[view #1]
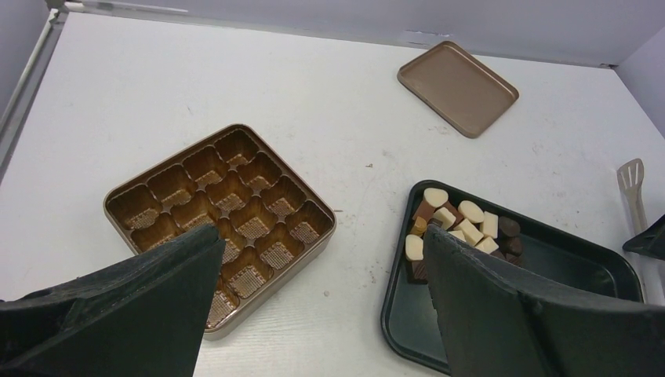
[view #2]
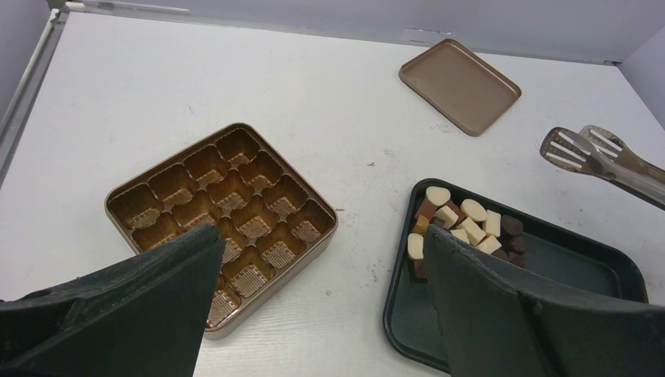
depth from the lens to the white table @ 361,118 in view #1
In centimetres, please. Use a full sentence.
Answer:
The white table @ 361,118 in view #1 is at a depth of 54.2 centimeters.
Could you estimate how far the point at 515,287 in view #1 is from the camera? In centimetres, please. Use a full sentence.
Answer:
The point at 515,287 in view #1 lies at roughly 7.8 centimeters from the camera.
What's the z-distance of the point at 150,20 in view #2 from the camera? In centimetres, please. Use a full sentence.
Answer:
Measured from the camera, the point at 150,20 in view #2 is 55.9 centimeters away.
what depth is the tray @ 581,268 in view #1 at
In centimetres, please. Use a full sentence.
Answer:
The tray @ 581,268 in view #1 is at a depth of 48.4 centimeters.
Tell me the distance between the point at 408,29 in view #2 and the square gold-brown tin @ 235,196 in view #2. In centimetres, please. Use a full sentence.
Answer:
The point at 408,29 in view #2 and the square gold-brown tin @ 235,196 in view #2 sit about 50.3 centimeters from each other.
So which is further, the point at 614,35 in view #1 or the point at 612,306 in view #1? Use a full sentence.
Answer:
From the camera's viewpoint, the farther of the point at 614,35 in view #1 and the point at 612,306 in view #1 is the point at 614,35 in view #1.
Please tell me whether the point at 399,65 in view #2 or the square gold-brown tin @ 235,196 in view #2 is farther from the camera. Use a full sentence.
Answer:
Ranking the point at 399,65 in view #2 and the square gold-brown tin @ 235,196 in view #2 by depth, the farther comes out as the point at 399,65 in view #2.
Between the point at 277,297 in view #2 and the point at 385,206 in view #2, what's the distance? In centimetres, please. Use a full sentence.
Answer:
The vector from the point at 277,297 in view #2 to the point at 385,206 in view #2 has a length of 18.8 centimeters.
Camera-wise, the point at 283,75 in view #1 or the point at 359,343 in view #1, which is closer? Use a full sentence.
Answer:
Between the point at 283,75 in view #1 and the point at 359,343 in view #1, the one closer to the camera is the point at 359,343 in view #1.
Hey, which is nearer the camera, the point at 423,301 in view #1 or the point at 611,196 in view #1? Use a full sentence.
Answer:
Between the point at 423,301 in view #1 and the point at 611,196 in view #1, the one more in the foreground is the point at 423,301 in view #1.
